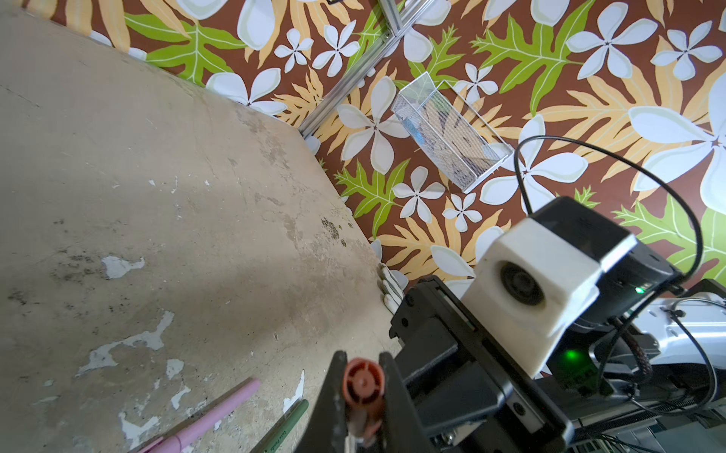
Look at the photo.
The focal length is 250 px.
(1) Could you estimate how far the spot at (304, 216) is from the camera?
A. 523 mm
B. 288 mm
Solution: A
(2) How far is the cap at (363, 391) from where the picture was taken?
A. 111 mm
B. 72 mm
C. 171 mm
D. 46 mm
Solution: B
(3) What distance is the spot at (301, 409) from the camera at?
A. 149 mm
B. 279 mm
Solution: B
